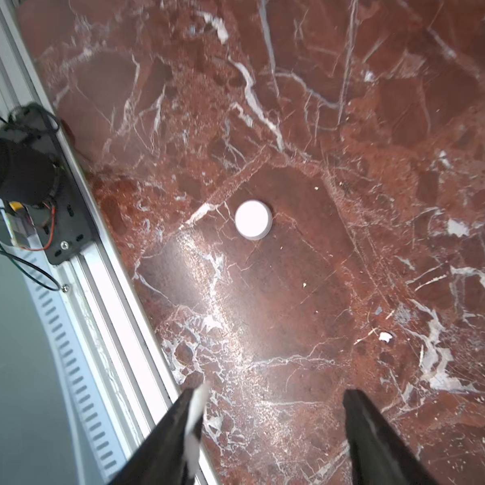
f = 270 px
Should the end effector go left or right so it's aligned with the plain white bottle cap?
Answer:
Left
Should the end effector go left or right so it's aligned with the marble?
Answer:
Right
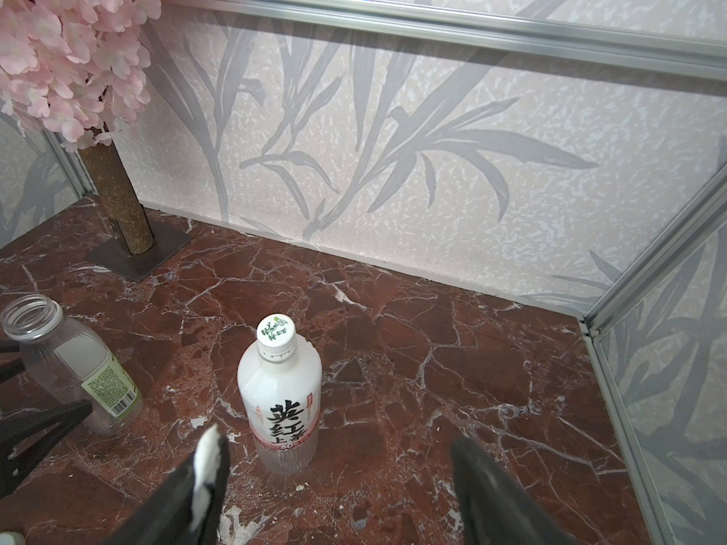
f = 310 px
Should the end effector go left or right so it's aligned with the plain white bottle cap at (275, 332)?
Answer:
Left
Should the end effector go left or right so it's aligned with the marble at (445, 362)?
Answer:
Right
